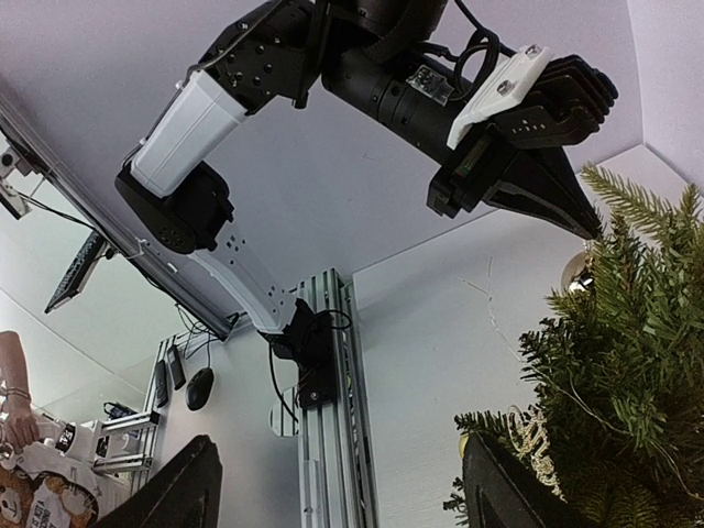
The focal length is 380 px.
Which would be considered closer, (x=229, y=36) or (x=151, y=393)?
(x=229, y=36)

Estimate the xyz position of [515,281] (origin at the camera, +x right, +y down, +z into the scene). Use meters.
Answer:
(0.286, 0.028, 0.590)

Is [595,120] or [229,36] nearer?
[595,120]

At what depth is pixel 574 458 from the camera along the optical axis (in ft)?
0.543

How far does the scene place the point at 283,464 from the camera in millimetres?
571

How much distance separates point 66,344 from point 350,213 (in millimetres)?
1667

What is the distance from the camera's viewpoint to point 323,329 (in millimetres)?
694

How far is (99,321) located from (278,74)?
62.44 inches

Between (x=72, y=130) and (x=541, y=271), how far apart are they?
2.798 feet

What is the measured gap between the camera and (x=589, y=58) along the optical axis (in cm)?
50.2

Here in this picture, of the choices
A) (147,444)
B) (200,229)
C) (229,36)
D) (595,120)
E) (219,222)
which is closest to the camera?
(595,120)

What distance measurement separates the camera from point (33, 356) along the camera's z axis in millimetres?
1559

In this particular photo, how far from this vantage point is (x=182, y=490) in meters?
0.069

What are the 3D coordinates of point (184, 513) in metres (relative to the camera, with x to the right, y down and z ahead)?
(-0.038, 0.059, 0.071)

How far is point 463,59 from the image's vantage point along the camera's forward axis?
187 millimetres

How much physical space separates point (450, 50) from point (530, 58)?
0.454 meters

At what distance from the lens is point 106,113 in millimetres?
520

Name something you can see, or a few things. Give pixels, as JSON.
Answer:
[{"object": "gold ball", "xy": [578, 270]}]
